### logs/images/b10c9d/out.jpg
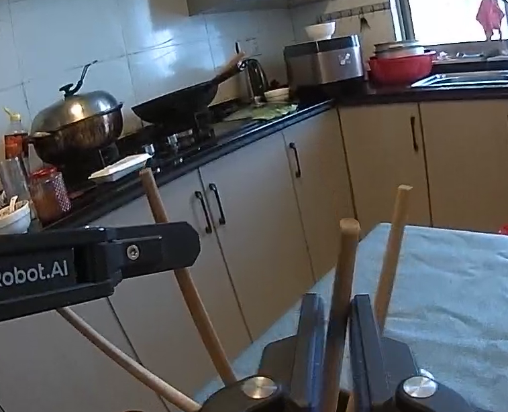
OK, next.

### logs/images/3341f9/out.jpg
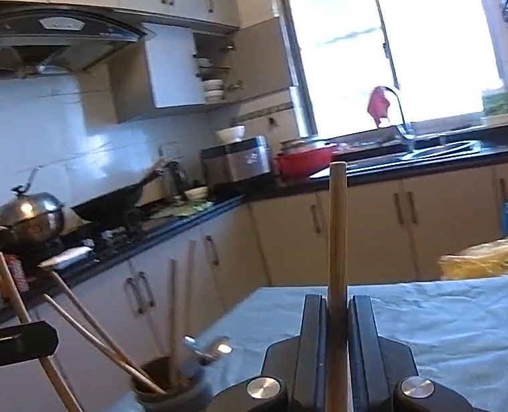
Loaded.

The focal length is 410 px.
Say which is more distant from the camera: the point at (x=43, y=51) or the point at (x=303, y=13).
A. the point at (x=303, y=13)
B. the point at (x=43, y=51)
A.
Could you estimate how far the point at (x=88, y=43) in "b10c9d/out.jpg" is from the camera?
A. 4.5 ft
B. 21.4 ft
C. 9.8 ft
A.
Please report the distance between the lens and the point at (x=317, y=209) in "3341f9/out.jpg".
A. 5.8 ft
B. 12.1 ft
A.
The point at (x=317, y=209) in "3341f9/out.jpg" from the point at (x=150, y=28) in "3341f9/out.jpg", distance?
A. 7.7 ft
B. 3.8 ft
B.
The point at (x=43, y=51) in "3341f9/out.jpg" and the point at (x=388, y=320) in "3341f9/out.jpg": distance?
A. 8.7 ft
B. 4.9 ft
B.
